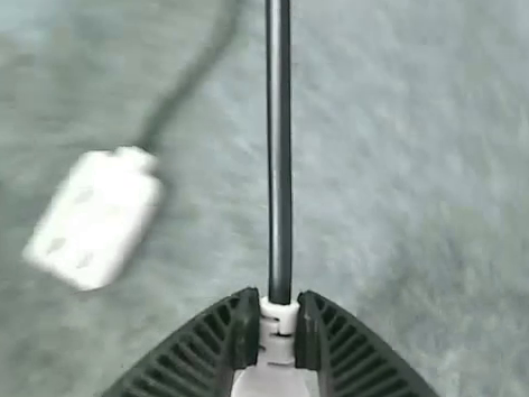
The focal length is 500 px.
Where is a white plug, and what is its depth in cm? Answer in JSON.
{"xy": [96, 218], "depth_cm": 19.2}
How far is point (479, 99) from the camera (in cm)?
22.3
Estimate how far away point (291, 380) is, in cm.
12.5
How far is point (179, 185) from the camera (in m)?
0.21
